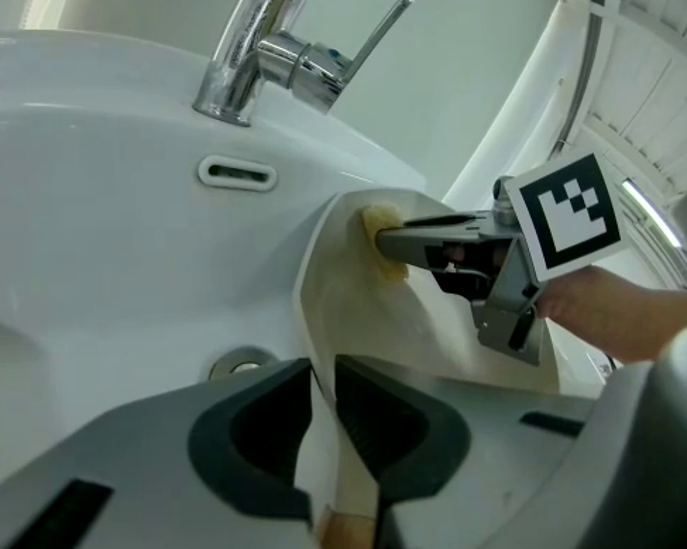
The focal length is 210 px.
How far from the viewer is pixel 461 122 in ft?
2.246

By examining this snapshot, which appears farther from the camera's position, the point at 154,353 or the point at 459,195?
the point at 459,195

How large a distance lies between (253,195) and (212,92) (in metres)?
0.081

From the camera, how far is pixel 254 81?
0.104m

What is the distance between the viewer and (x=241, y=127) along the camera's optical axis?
0.119 m

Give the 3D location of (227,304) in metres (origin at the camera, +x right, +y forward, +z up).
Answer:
(-0.094, 0.159, -0.026)

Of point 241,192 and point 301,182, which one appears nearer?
point 241,192

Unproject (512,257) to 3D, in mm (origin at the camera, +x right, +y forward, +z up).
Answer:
(112, 122, 9)

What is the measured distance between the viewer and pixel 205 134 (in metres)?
0.087

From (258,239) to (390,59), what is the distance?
0.513 m

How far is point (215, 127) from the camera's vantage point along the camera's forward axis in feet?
0.306

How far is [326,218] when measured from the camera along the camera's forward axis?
18.0cm

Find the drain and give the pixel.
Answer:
[241, 367]

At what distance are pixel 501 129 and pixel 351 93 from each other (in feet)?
3.611

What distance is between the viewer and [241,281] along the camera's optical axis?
159 millimetres

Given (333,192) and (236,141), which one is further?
(333,192)

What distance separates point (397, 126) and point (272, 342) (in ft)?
1.985

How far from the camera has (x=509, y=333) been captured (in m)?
0.139
